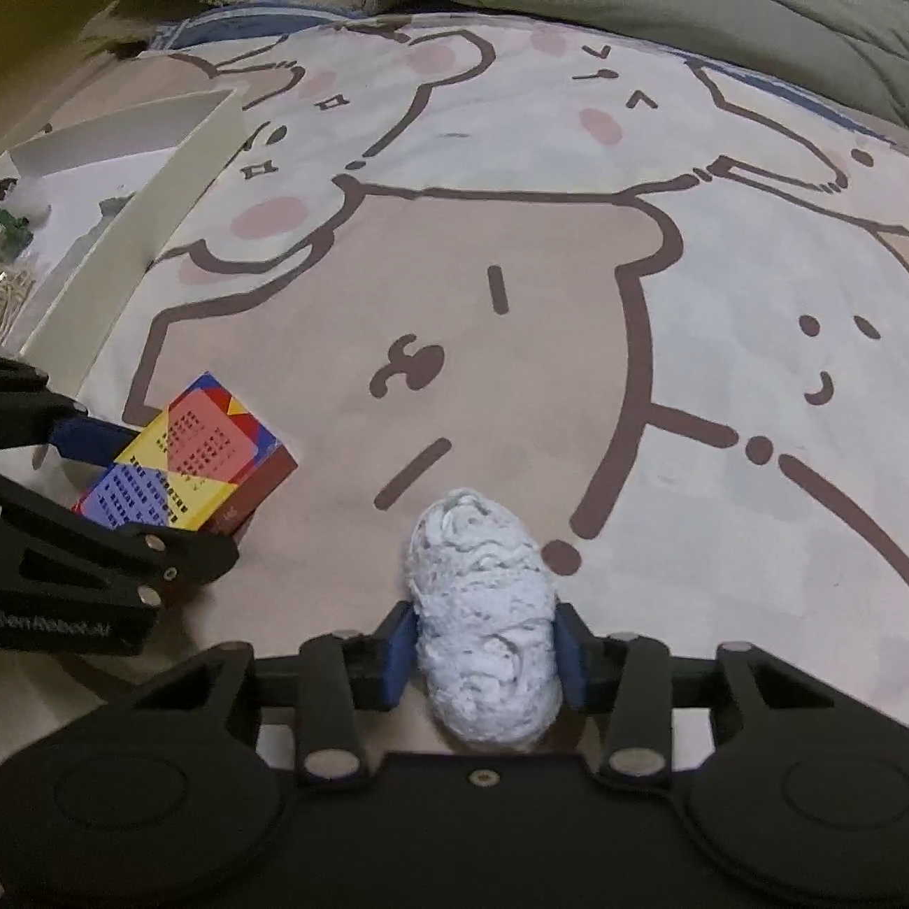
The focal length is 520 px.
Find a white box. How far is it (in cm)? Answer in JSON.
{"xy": [161, 152], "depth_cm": 30.8}
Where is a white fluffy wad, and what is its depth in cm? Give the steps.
Pixel: (479, 579)
Edges: (419, 629), (553, 609)
Apparent span = √((553 - 419)² + (629 - 609)²) = 135 px
Actual span ≈ 3.5 cm
Distance = focal length · actual span / apparent span = 520 · 3.5 / 135 = 13.5 cm
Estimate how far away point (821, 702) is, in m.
0.066
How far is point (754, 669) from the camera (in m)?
0.080
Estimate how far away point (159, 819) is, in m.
0.039
